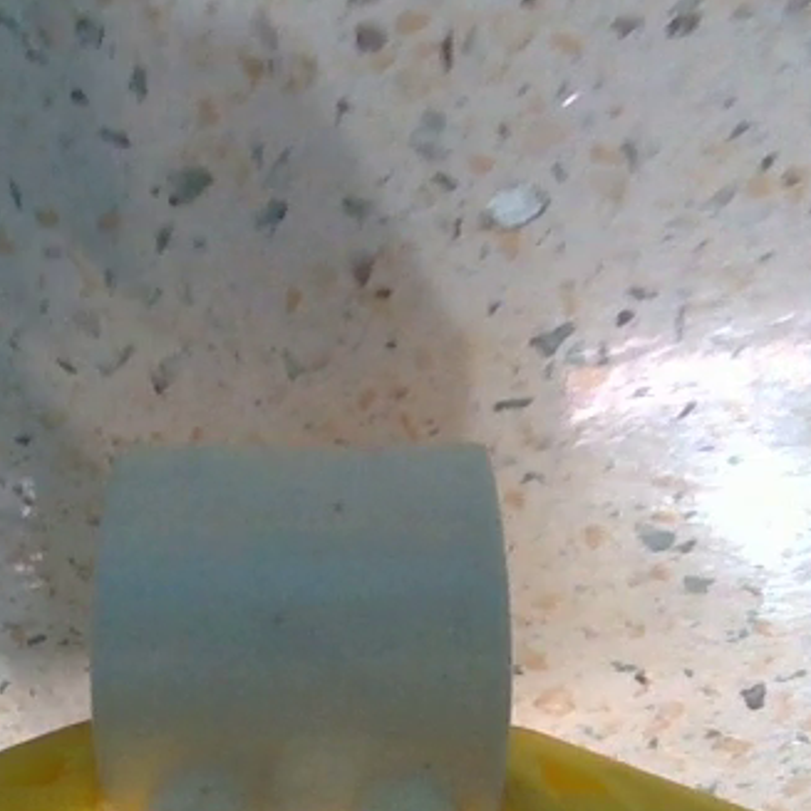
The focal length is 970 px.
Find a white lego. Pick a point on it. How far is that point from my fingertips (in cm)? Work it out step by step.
Where the fingertips would meet: pixel (300, 779), depth: about 9.3 cm
White lego: pixel (301, 628), depth: about 7.5 cm
Forward = object depth - fingertip depth = 7.5 - 9.3 = -1.8 cm
Right of the fingertips: about 0.0 cm
Down from the fingertips: about -1.9 cm
Total distance = sqrt(forward^2 + right^2 + down^2) = sqrt((-1.8)^2 + 0.0^2 + (-1.9)^2) = 2.6 cm
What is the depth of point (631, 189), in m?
0.088
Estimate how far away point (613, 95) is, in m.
0.085
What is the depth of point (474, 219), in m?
0.090
